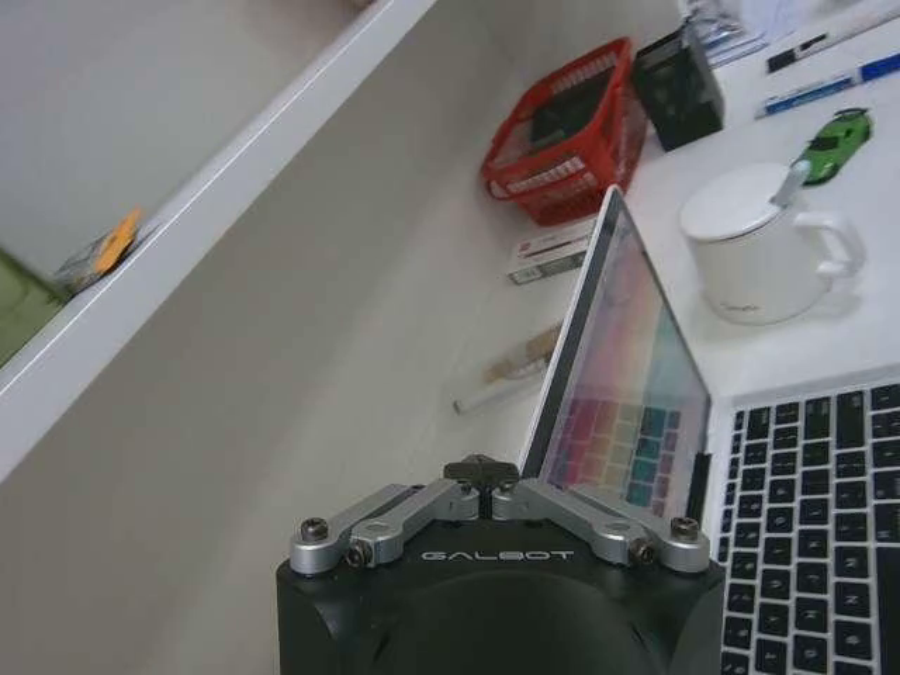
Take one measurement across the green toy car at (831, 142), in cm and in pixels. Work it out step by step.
Physical size ≈ 3.7 cm
Opposite edges: (820, 131), (848, 159)
Apparent size = √((848 - 820)² + (159 - 131)²) = 40 px
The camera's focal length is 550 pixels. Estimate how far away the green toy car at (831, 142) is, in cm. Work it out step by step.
Depth = focal length · physical size / apparent size = 550 · 3.7 / 40 = 50.9 cm
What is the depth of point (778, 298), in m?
0.43
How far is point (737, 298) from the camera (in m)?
0.45
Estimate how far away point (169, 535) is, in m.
0.40
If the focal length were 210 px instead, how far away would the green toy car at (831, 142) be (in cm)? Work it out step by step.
Depth = focal length · physical size / apparent size = 210 · 3.7 / 40 = 19.4 cm
